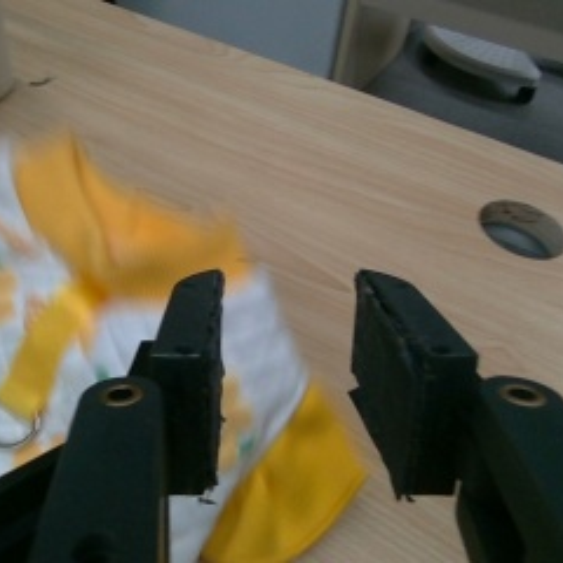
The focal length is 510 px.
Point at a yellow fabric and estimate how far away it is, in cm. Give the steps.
Position in the image: (292, 496)
Opposite edges: (255, 470), (330, 523)
Span in pixels = √((330 − 255)² + (523 − 470)²) = 92 px
Physical span ≈ 3.0 cm
Distance = focal length × physical span / span in pixels = 510 × 3.0 / 92 = 16.6 cm
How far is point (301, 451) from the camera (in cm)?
18.2
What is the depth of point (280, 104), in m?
0.362
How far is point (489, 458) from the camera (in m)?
0.064
